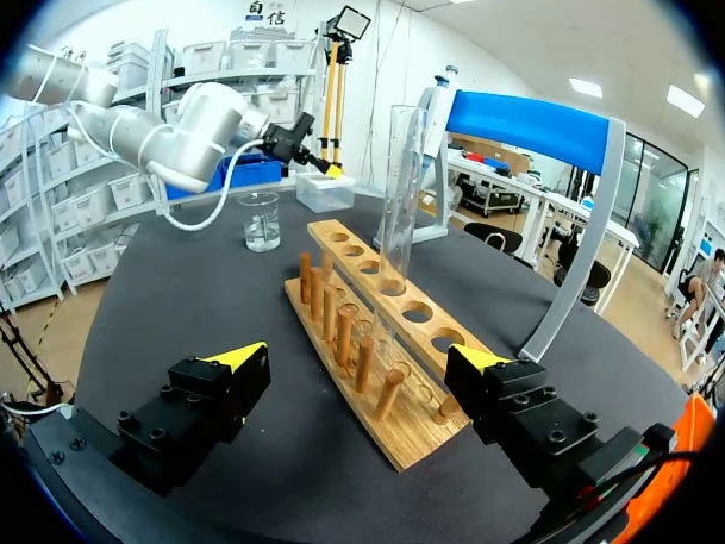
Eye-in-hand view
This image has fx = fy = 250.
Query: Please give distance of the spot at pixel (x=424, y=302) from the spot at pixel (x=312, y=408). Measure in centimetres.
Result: 12.4
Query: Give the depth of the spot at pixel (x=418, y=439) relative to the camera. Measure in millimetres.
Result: 150
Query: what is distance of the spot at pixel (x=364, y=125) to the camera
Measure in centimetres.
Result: 228.3
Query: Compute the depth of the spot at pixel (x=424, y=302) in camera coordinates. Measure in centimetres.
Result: 17.1
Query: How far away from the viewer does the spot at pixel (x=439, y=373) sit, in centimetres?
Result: 12.7
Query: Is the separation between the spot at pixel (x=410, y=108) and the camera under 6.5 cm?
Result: no
